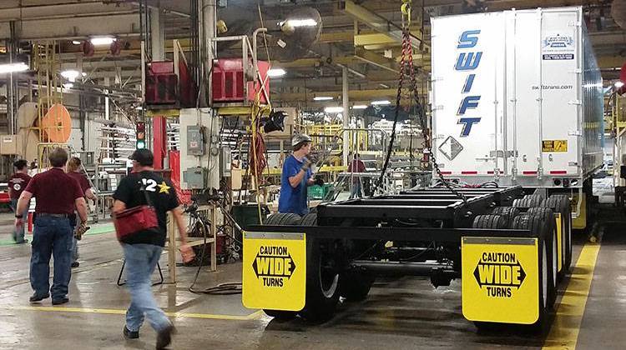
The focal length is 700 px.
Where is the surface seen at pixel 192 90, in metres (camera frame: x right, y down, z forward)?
(-1.81, -1.27, 10.51)

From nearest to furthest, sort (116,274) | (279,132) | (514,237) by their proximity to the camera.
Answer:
(514,237)
(116,274)
(279,132)

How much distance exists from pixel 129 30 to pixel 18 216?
10263 millimetres

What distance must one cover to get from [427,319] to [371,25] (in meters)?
12.3

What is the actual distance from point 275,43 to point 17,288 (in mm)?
9674

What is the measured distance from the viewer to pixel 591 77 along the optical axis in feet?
44.0

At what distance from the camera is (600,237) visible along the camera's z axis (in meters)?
13.5

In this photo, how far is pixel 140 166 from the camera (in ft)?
19.8

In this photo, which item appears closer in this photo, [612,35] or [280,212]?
[280,212]

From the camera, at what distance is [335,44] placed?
2492 cm

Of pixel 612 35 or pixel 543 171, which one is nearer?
pixel 543 171

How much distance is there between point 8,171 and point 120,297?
16892mm

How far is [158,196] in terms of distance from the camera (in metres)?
5.96

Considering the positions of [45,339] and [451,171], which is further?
[451,171]

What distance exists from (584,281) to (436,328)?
3.24 m

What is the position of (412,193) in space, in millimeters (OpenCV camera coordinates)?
(1247, 235, 8773)

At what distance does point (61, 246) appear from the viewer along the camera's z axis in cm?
788

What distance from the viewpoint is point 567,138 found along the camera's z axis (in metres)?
11.2

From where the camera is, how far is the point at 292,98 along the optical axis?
33.6m

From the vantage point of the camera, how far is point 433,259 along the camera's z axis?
23.9 feet

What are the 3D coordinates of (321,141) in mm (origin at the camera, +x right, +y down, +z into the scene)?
(355, -1369, 28422)

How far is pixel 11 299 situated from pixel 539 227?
6.05m

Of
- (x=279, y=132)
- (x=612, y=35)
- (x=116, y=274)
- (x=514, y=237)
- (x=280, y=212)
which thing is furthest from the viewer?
(x=612, y=35)
